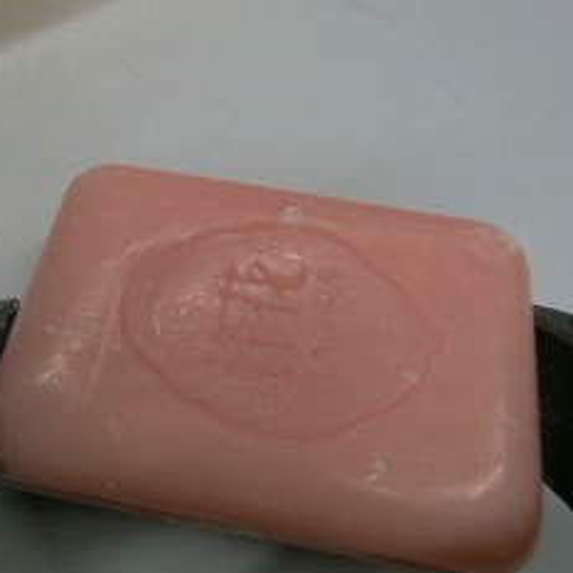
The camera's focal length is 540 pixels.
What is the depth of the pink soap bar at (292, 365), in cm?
7.2
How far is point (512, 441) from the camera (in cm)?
6.6
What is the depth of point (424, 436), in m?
0.07
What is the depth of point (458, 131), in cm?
12.8
